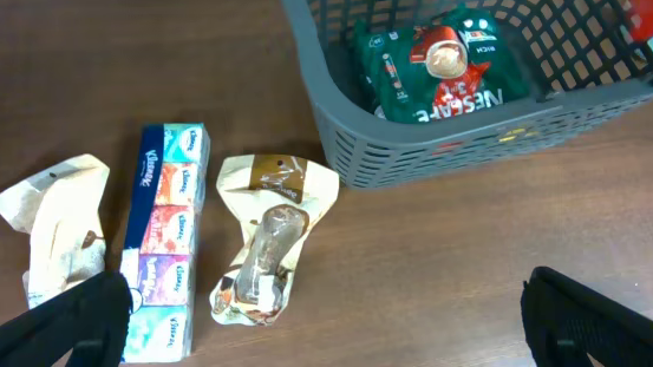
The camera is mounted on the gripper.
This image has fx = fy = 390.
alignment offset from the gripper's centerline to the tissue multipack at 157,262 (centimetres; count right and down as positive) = [-19.5, 21.3]
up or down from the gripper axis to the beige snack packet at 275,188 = down
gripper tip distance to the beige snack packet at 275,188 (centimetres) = 37.8
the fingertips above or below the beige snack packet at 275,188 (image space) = below
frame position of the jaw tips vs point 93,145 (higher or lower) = lower
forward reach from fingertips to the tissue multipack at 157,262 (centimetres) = 24.7
